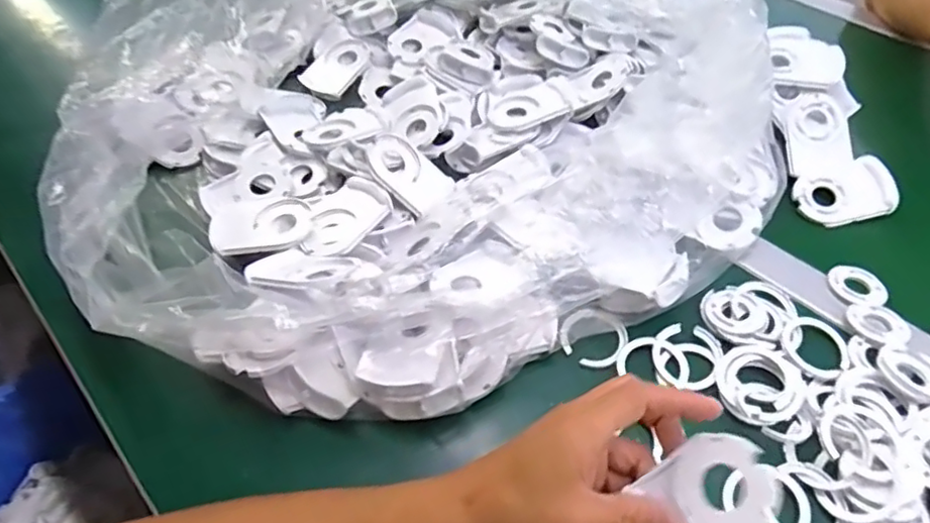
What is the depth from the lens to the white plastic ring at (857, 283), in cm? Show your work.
Edge pixels: (828, 282), (887, 289)
Physical size parallel to the image plane ~ 4.8 cm
Apparent size = sqrt((887 - 828)**2 + (289 - 282)**2) = 59 px
Focal length ~ 600 px
Distance from the camera = focal length * physical size / apparent size = 600 * 4.8 / 59 = 48.8 cm
